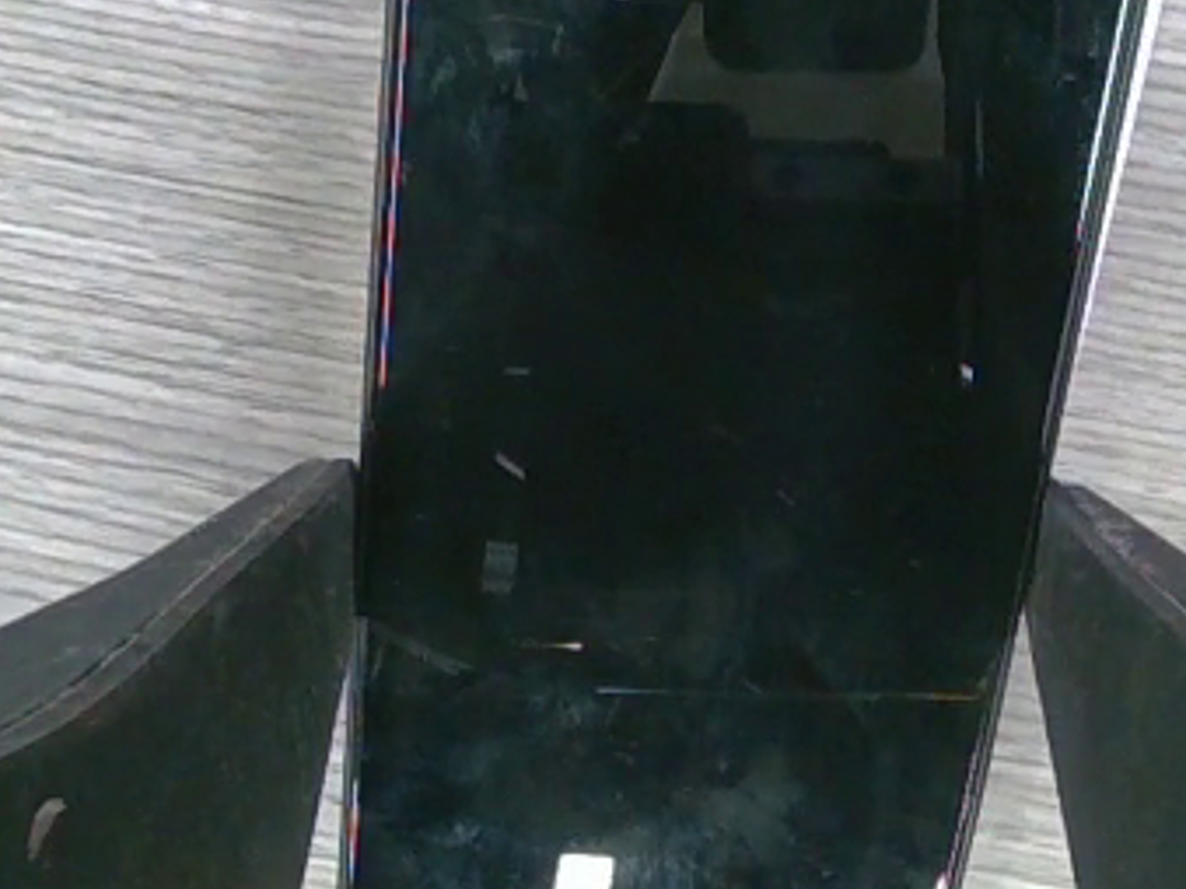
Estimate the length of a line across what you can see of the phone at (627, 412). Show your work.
True size ≈ 7.1 cm
Edge pixels: (370, 378), (1049, 468)
Apparent size = sqrt((1049 - 370)^2 + (468 - 378)^2) = 685 px
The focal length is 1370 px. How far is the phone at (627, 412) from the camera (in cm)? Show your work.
Distance from the camera = focal length * true size / apparent size = 1370 * 7.1 / 685 = 14.2 cm
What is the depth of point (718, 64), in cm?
13.2
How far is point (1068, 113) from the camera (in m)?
0.133
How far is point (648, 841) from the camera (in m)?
0.153
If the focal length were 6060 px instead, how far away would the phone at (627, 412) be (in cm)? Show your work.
Distance from the camera = focal length * true size / apparent size = 6060 * 7.1 / 685 = 62.8 cm
